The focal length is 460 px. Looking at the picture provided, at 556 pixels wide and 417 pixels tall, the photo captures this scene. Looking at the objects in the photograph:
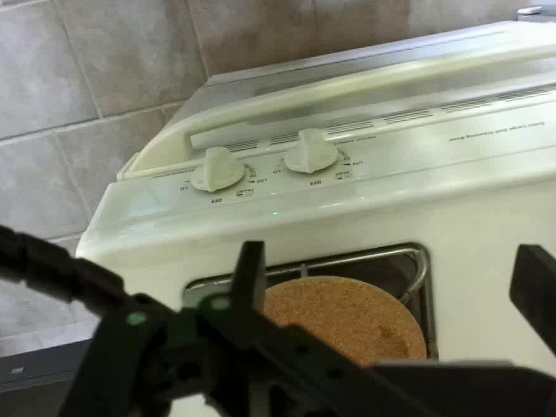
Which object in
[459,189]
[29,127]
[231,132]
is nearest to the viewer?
[459,189]

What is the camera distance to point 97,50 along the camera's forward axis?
3.967ft

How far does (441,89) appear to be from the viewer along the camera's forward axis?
1.644 ft

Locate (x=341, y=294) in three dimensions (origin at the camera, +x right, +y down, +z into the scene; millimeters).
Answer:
(52, 71, 378)

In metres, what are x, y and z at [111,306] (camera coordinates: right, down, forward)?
(-0.048, 0.029, 0.137)

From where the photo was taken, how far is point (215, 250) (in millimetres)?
388

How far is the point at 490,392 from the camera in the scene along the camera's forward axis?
86 millimetres

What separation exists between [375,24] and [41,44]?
0.851m

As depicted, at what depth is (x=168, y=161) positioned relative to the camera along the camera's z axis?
49.6 centimetres

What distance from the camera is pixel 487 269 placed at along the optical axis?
40.0cm

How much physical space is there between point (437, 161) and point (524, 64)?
0.183 m

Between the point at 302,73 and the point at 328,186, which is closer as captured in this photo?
the point at 328,186

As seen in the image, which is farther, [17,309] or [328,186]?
[17,309]

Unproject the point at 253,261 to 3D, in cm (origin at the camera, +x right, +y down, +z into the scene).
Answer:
(-0.7, 1.6, 14.1)

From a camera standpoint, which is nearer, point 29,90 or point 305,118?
point 305,118

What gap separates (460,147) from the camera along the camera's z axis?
0.408 meters

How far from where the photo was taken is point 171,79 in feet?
4.030

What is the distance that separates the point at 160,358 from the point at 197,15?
1.187 m

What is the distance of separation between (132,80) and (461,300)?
1.073m

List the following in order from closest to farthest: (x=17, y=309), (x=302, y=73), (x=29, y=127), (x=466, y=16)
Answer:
(x=302, y=73), (x=466, y=16), (x=29, y=127), (x=17, y=309)

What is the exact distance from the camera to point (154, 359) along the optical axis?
0.105 m

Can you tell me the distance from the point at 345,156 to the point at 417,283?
0.135m

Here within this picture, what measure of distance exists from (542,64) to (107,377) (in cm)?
53.6
